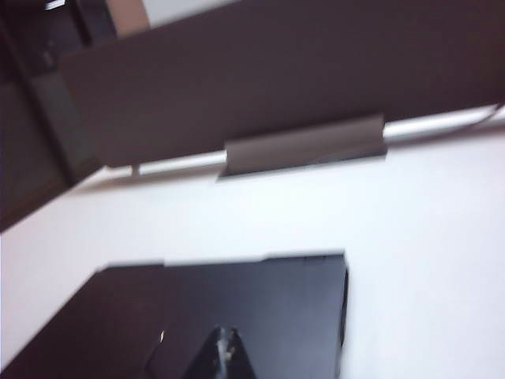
the lid at pixel (260, 303) forward distance from tips along the tool axis:
20.2 cm
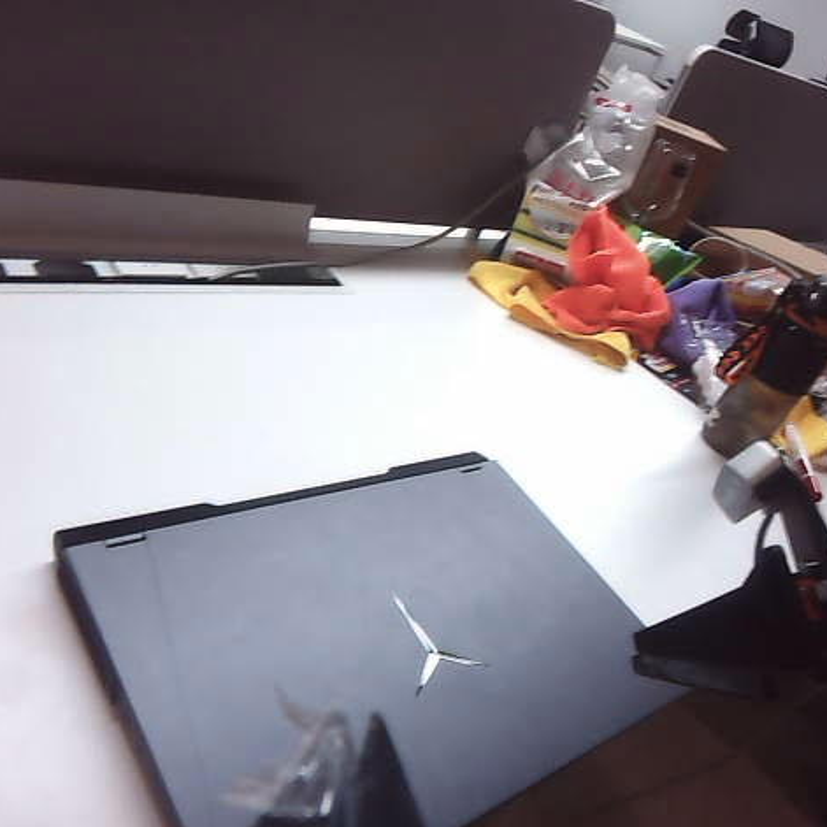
the lid at pixel (327, 615) forward distance from tips along the tool axis:
31.7 cm
